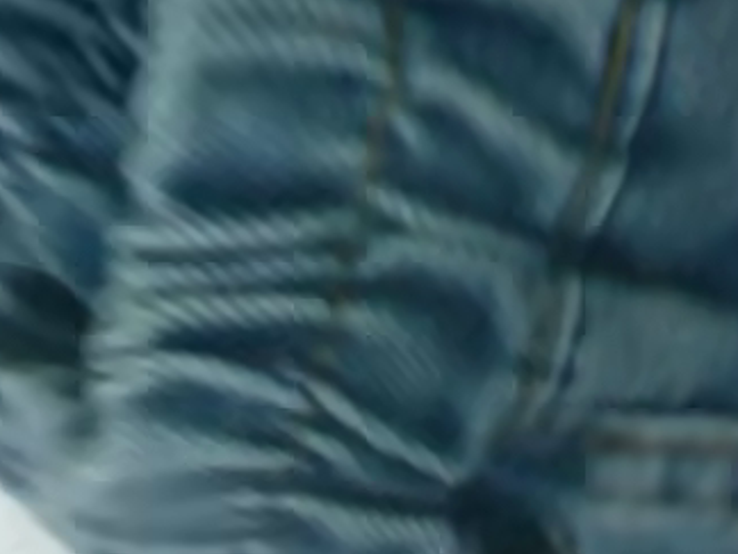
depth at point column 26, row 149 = 17.1 centimetres
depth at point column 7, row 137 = 17.1 centimetres
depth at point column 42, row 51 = 16.9 centimetres
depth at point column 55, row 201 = 17.3 centimetres
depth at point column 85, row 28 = 16.9 centimetres
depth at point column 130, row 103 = 16.9 centimetres
